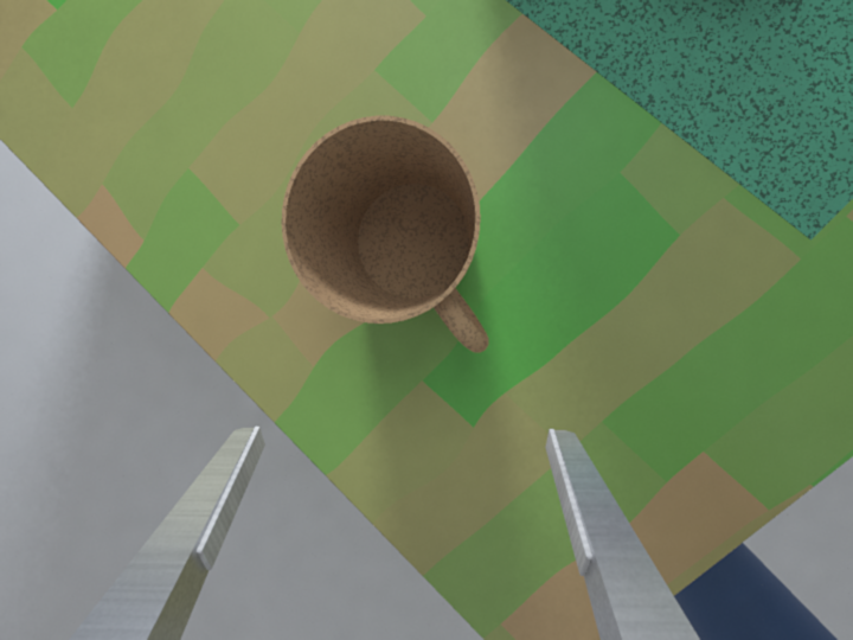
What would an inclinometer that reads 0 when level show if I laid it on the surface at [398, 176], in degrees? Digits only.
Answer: 84
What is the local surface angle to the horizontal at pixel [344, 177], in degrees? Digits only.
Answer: 85
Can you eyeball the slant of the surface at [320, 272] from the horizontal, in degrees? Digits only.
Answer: 85
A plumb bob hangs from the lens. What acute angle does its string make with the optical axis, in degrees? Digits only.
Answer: 10
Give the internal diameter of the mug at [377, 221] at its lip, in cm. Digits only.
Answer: 8.2
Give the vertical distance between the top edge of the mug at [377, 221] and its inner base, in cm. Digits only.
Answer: 7.9
